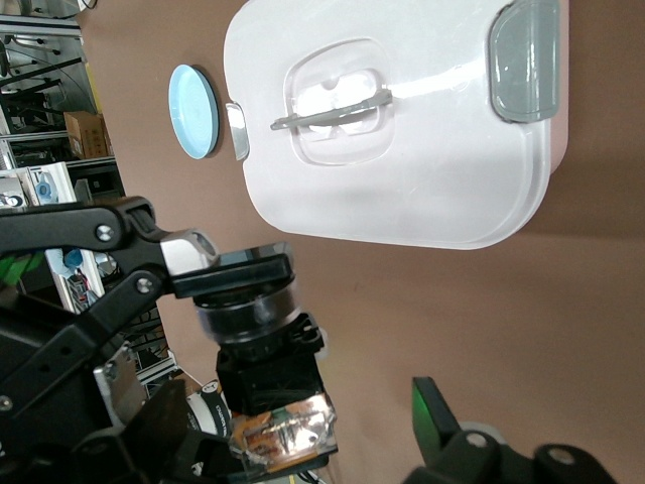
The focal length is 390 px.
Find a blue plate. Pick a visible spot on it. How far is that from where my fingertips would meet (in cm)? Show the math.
Where the fingertips would meet: at (299, 385), depth ≈ 16.4 cm
Blue plate: at (191, 96), depth ≈ 79.5 cm
Forward = object depth − fingertip depth = 79.5 − 16.4 = 63.1 cm
Right of the fingertips ≈ -26.1 cm
Down from the fingertips ≈ -36.1 cm
Total distance = √(forward² + right² + down²) = √(63.1² + (-26.1)² + (-36.1)²) = 77.2 cm
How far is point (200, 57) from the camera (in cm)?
75.6
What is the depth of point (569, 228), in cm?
36.7
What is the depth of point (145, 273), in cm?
12.7
